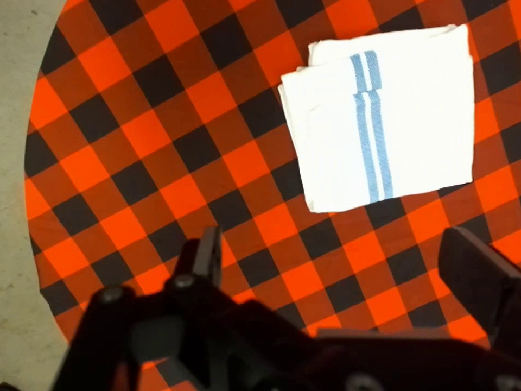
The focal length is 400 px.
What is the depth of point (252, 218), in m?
0.459
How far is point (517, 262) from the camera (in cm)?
47.2
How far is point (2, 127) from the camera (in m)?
1.188
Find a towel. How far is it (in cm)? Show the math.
Pixel: (380, 106)
Endpoints: (290, 132), (474, 104)
Size in pixels = sqrt((474 - 290)**2 + (132 - 104)**2) = 186 px
True size ~ 17.6 cm
Distance = focal length * true size / size in pixels = 400 * 17.6 / 186 = 37.8 cm
